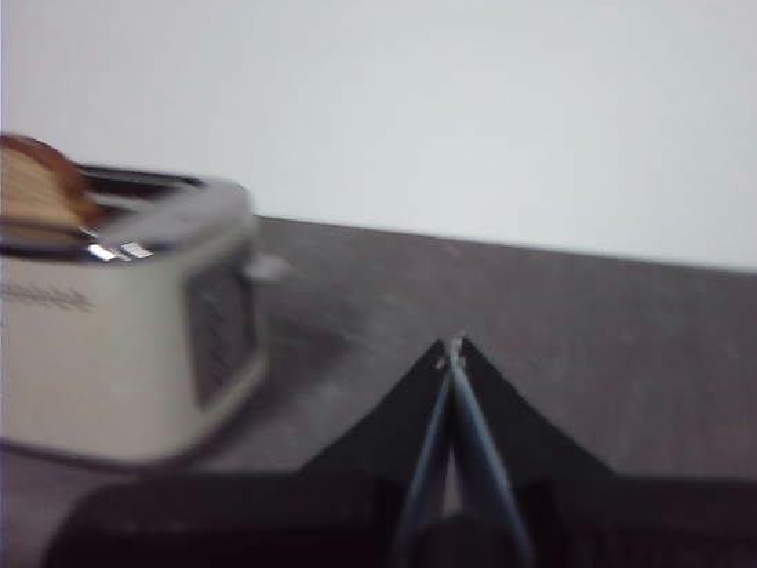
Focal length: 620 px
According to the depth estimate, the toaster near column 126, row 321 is three hundred eighty-one millimetres from the camera.
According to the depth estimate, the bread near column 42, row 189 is four hundred four millimetres from the camera.
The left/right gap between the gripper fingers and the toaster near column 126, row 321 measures one hundred ninety-nine millimetres to the left.
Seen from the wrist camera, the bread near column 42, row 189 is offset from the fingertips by two hundred sixty-six millimetres to the left.
